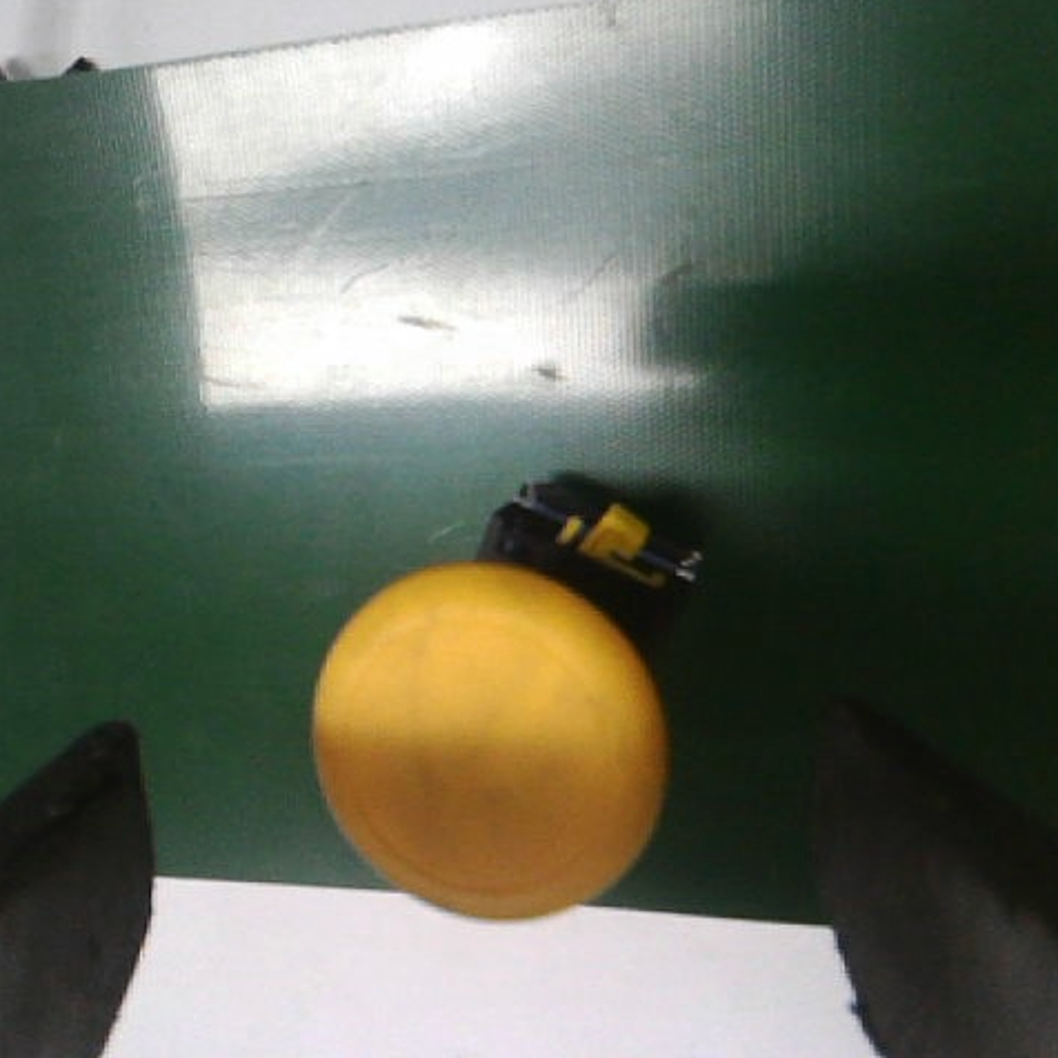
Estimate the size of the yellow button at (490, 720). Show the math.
Physical size ~ 3.8 cm
Edge pixels: (490, 565), (490, 916)
Apparent size = 916 - 565 = 351 px
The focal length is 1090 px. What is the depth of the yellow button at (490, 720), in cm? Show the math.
Depth = focal length * physical size / apparent size = 1090 * 3.8 / 351 = 11.8 cm
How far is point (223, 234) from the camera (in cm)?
18.9
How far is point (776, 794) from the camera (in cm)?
17.7
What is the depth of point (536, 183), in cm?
17.5
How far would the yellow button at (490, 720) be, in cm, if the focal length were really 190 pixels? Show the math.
Depth = focal length * physical size / apparent size = 190 * 3.8 / 351 = 2.1 cm
